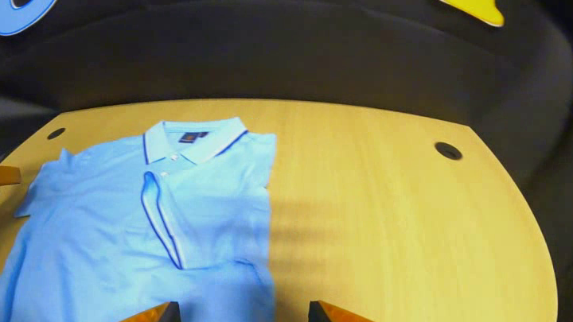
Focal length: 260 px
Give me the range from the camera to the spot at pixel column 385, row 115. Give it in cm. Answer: 47.1 cm
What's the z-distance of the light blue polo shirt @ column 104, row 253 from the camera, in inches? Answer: 7.7 in
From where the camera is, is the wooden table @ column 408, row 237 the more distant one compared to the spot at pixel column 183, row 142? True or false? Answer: false
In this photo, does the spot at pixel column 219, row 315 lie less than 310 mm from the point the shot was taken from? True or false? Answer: true
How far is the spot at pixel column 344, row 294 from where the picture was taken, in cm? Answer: 18.1 cm
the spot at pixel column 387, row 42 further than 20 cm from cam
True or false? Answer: true
